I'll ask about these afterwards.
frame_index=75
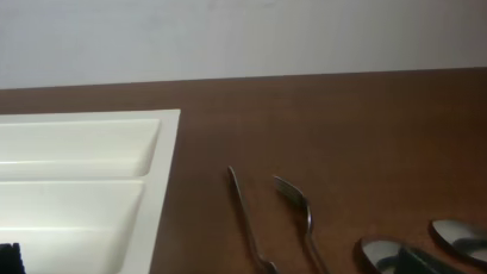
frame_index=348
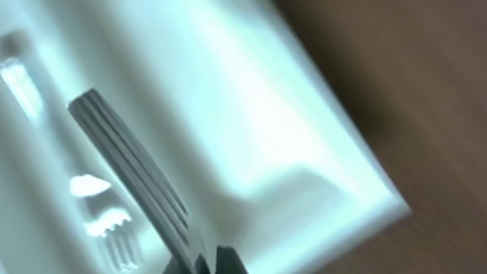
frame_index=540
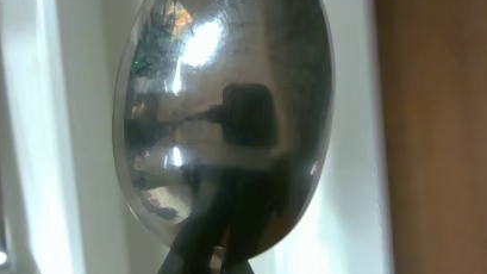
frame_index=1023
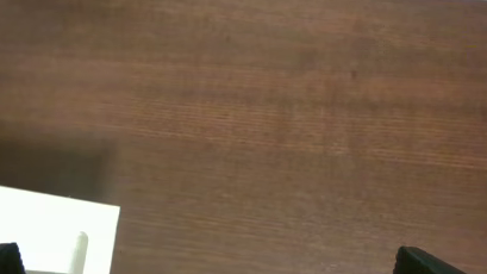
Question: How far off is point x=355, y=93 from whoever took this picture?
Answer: approximately 13.2 inches

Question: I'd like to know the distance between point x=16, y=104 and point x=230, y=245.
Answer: approximately 8.6 inches

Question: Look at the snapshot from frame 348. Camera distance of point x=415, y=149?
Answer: approximately 11.1 inches

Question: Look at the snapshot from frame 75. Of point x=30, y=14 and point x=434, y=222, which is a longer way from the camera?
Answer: point x=30, y=14

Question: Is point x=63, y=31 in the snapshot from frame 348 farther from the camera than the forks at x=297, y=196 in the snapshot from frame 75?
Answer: no

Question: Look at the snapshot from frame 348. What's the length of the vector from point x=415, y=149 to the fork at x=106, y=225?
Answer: approximately 8.8 inches

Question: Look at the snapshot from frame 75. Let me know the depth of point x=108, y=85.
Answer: approximately 23.7 inches

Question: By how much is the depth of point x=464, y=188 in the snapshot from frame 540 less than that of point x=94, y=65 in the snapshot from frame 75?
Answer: 14.5 inches

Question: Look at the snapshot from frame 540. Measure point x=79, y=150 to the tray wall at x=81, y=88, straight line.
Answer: approximately 1.1 inches

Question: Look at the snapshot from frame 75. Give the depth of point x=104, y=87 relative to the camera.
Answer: approximately 23.5 inches

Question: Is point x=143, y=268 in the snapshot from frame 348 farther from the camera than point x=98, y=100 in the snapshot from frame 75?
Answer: no

